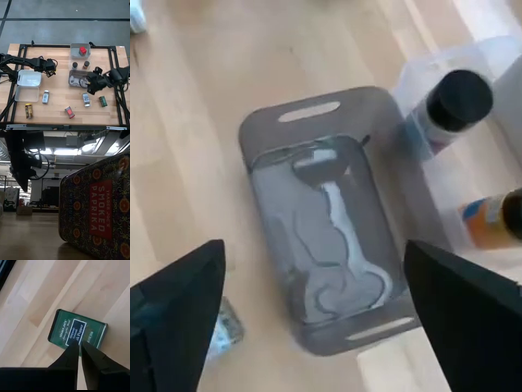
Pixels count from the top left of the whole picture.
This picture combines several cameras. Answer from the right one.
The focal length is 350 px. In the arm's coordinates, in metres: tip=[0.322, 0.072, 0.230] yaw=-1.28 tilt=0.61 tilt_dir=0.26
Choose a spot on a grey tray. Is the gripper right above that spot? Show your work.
Grey tray: at (319, 120)
Going straight down, the gripper lands at: (291, 277)
Gap right in the image ≈ 0.026 m
Gap up in the image ≈ 0.143 m
Image right, in the arm's axes = (cos(yaw), sin(yaw)) = (cos(-1.28), sin(-1.28)) = (0.287, -0.958)
Image up, in the arm's axes = (-sin(yaw), cos(yaw)) = (0.958, 0.287)
Move = gap right × image right + gap up × image up = 0.026 × (0.287, -0.958) + 0.143 × (0.958, 0.287) = (0.144, 0.016) m
Goal = tip + move = (0.322, 0.072) + (0.144, 0.016) = (0.466, 0.088) m
Length of the move = √(0.144² + 0.016²) = 0.145 m
Lined up (within 0.02 m)? 0.145 ≥ 0.02, so no
